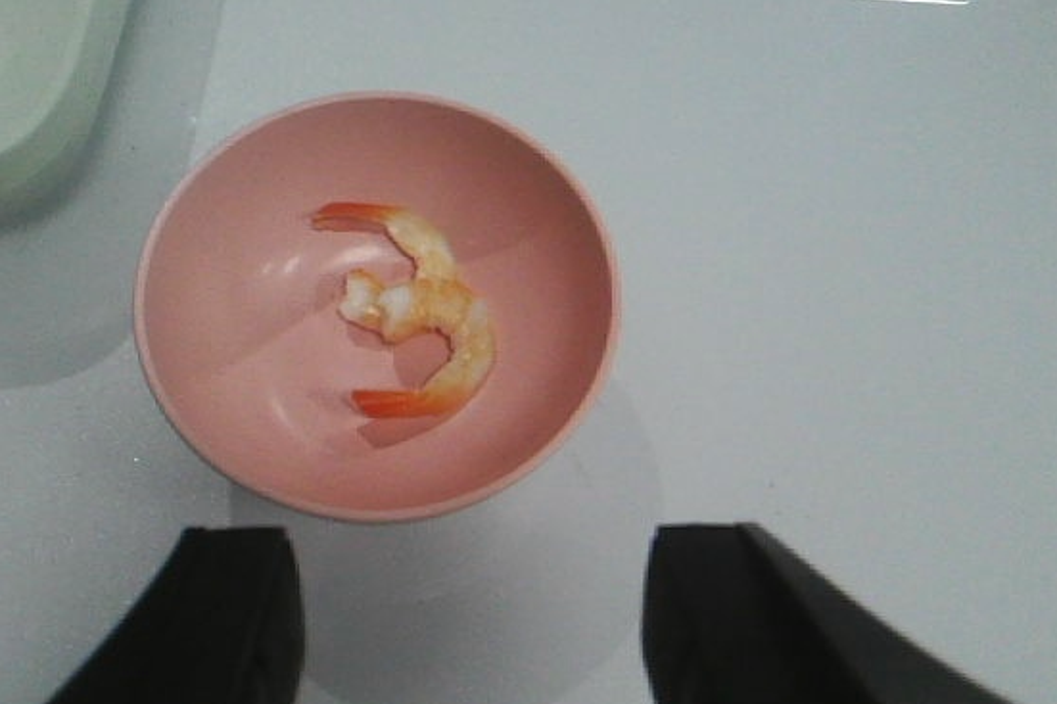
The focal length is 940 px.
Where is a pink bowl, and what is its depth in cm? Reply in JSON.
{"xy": [254, 363], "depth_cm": 30.6}
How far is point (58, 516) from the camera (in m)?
0.29
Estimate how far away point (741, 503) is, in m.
0.31
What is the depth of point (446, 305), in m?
0.31
